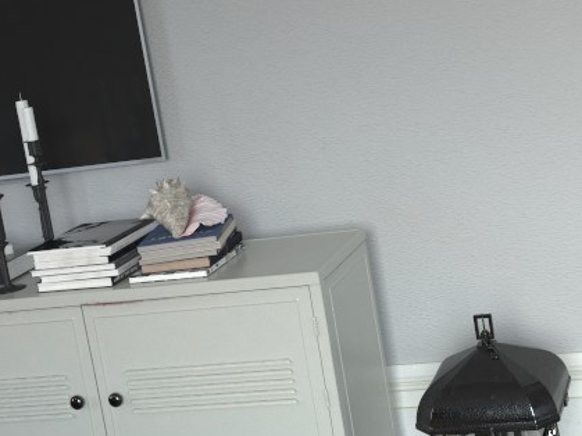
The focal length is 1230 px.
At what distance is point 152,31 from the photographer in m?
3.24

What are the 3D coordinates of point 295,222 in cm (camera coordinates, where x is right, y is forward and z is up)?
(1, 324, -1)

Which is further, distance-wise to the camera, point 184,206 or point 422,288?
point 422,288

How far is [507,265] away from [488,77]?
0.48 metres

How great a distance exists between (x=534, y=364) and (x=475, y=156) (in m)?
0.60

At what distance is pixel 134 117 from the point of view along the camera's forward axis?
3273 millimetres

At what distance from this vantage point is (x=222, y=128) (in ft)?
10.6

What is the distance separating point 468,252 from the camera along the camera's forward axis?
3109 mm

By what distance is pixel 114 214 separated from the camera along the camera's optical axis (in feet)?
11.2

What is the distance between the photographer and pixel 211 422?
2.86 metres

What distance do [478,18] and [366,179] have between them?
508 millimetres

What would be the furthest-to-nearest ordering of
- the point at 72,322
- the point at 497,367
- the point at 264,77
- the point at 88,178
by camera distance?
the point at 88,178 → the point at 264,77 → the point at 72,322 → the point at 497,367

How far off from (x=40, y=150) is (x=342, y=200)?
29.8 inches

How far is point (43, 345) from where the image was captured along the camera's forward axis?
9.67 ft

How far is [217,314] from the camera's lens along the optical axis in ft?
9.14

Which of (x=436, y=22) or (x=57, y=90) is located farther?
(x=57, y=90)

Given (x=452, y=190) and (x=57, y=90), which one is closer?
(x=452, y=190)

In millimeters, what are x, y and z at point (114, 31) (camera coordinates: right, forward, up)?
(-458, 3233, 487)

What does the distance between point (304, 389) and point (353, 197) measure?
607 millimetres

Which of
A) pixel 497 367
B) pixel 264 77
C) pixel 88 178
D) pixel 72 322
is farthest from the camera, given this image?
pixel 88 178

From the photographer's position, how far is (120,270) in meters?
2.90

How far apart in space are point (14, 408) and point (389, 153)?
1081 mm

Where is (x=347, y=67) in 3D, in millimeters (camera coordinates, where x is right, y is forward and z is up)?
(143, 3092, 380)
